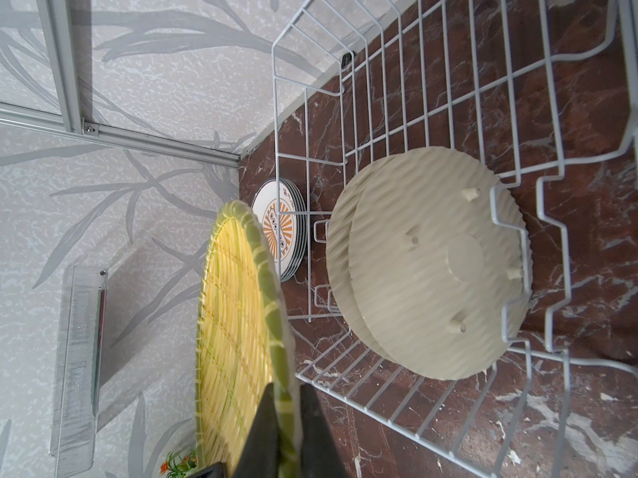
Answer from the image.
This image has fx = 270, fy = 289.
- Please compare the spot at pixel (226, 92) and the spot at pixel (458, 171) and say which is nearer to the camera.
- The spot at pixel (458, 171)
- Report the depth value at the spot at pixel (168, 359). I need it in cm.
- 65.6 centimeters
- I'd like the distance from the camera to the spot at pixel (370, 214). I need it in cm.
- 21.2 centimeters
